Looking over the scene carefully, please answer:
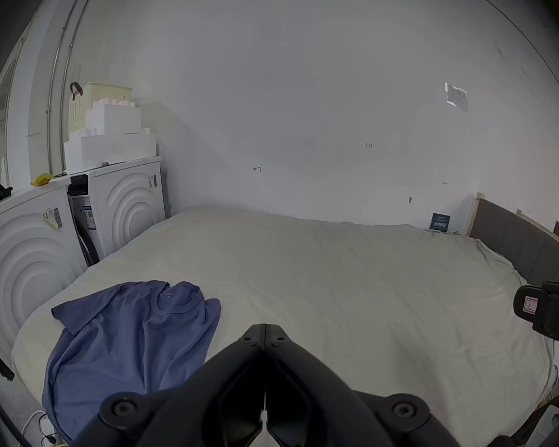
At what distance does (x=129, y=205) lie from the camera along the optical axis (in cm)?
83.9

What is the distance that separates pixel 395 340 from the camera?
378 mm

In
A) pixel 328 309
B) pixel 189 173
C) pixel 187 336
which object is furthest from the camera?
pixel 189 173

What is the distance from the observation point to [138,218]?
91.4 cm

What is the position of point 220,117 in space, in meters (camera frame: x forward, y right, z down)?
(1.085, -0.343, -0.643)

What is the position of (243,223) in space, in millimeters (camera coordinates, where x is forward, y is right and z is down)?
(1005, -179, -3)

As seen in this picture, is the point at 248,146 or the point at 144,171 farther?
the point at 248,146

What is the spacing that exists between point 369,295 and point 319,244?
0.340 meters

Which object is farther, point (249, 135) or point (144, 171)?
point (249, 135)

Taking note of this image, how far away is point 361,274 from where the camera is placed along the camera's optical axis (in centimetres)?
63.6

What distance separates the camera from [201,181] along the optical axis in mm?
1229

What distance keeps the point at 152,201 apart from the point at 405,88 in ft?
5.518

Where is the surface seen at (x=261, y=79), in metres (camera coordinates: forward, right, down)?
(0.991, -0.087, -0.834)

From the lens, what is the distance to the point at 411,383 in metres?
0.268

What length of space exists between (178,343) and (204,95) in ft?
4.208

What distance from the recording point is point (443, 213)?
1149 millimetres

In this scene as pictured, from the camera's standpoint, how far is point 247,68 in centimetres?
96.8

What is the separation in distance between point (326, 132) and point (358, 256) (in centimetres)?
72.3

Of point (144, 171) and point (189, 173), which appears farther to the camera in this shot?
point (189, 173)

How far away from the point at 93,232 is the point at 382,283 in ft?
3.772

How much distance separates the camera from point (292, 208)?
124.0cm

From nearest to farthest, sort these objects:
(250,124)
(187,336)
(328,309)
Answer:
(187,336), (328,309), (250,124)

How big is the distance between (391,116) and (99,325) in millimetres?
1558
